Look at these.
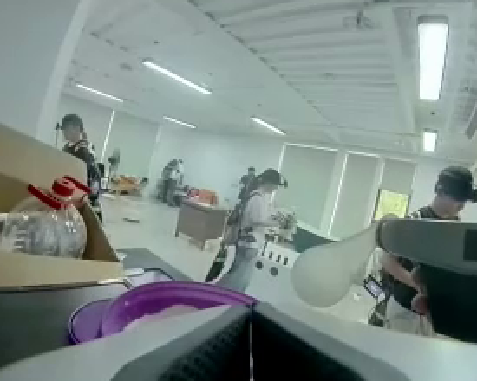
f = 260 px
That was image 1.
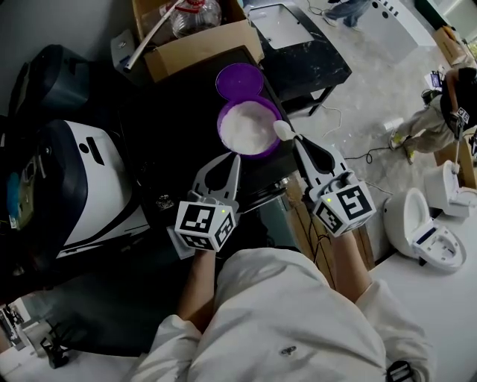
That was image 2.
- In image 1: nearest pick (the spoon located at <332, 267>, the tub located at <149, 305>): spoon
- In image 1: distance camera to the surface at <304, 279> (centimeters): 19.9
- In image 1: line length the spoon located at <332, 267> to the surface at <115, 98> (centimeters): 582.6
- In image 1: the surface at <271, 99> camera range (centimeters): 427.8
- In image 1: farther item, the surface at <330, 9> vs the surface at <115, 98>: surface at <115, 98>
